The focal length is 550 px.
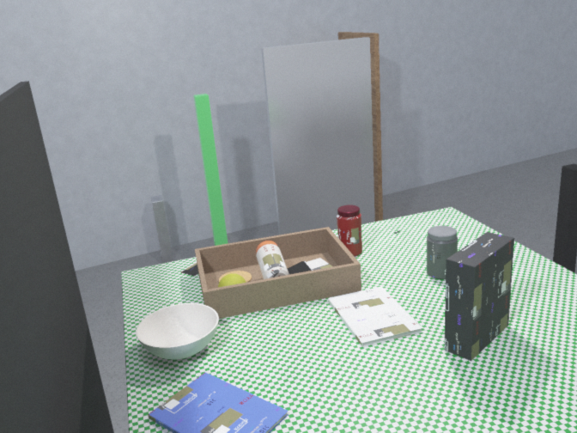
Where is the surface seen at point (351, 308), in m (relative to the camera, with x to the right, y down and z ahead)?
(0.144, 0.211, 1.264)

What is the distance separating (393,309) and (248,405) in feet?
1.386

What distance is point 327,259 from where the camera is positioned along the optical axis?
153.9 centimetres

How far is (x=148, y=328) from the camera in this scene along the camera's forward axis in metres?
1.200

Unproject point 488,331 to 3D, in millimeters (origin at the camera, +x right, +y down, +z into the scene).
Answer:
(396, 228, 1094)

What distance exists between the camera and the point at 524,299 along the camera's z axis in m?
1.260

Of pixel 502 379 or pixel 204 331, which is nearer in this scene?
pixel 502 379

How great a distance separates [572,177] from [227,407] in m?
1.950

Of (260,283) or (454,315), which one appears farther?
(260,283)

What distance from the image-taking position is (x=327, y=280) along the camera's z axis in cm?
132.4

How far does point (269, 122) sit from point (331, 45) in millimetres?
458

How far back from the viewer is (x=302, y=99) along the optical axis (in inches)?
102.85

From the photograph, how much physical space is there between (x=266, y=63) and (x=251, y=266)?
4.216 ft

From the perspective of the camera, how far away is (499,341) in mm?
1117

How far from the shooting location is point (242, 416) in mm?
960

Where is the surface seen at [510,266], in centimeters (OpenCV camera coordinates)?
(44.7, 10.1, 111.0)

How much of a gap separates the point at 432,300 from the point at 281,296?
355 mm

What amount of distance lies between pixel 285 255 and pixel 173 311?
41.3 cm

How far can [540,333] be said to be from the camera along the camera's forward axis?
1.130 metres

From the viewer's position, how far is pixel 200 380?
106.5 centimetres
